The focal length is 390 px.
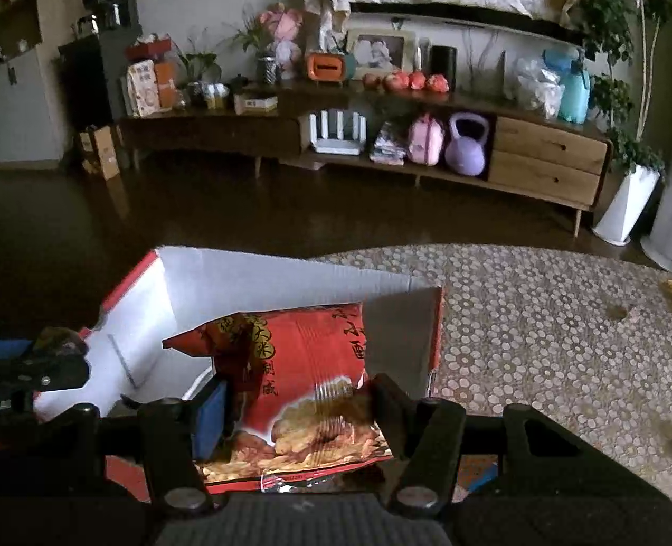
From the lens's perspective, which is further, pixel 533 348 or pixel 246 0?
pixel 246 0

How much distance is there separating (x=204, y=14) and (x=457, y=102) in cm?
147.7

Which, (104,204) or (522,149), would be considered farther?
(104,204)

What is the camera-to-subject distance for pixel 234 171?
2062mm

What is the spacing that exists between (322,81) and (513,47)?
0.934 metres

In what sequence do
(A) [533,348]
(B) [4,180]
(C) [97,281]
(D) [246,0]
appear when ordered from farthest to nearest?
(B) [4,180] → (D) [246,0] → (C) [97,281] → (A) [533,348]

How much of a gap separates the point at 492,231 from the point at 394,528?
5.456 ft

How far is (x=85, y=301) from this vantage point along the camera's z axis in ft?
4.091

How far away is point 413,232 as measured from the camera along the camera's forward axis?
155.8 centimetres

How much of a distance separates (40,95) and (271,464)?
308.3 centimetres

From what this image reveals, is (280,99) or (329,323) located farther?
(280,99)

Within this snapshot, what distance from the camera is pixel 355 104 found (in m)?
1.749

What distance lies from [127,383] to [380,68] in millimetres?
1783

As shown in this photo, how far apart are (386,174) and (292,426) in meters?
1.949

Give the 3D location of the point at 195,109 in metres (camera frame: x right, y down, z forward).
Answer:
(-0.734, -0.885, 1.899)

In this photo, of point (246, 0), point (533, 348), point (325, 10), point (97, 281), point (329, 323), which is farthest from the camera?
point (246, 0)

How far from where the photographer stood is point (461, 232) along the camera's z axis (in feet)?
5.107

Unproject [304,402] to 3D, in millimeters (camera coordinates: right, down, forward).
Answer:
(-10, 41, 120)

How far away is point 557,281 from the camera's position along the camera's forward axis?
0.509m

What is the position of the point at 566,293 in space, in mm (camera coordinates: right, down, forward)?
(326, 26, 489)

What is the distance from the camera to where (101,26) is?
182.6 cm

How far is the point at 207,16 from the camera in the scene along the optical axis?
1807 millimetres

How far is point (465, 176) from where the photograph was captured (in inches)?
63.64
